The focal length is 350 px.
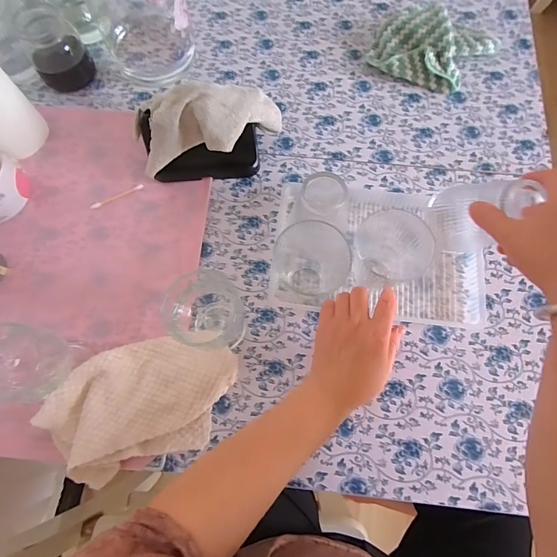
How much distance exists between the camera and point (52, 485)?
73.8 centimetres

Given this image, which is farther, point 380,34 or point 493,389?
point 380,34

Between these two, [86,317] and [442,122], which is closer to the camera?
[86,317]

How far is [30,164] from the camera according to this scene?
0.467 meters

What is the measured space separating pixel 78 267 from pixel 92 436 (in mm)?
198

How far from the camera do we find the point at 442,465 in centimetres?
36.7

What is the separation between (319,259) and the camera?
425 millimetres

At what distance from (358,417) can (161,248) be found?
0.299m

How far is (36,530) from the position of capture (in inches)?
18.74

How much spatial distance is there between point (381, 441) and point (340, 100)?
451 mm

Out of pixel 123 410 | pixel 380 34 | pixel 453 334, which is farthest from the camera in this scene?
pixel 380 34

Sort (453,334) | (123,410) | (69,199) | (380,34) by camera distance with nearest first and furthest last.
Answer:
(123,410)
(453,334)
(69,199)
(380,34)

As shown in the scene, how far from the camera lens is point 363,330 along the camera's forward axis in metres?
0.343

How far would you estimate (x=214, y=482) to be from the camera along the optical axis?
0.273m

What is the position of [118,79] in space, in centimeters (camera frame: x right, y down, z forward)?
(-23.5, -29.3, 52.0)

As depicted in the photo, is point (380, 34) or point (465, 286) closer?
point (465, 286)

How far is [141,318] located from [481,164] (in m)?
0.477

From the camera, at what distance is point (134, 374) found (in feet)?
1.236

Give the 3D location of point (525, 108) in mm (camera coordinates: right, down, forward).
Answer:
(351, -242, 501)

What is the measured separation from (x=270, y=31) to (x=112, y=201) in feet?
1.195

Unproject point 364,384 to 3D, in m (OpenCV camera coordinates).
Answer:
(0.078, 0.096, 0.322)

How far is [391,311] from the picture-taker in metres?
0.351

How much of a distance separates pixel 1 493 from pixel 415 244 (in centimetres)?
75.6
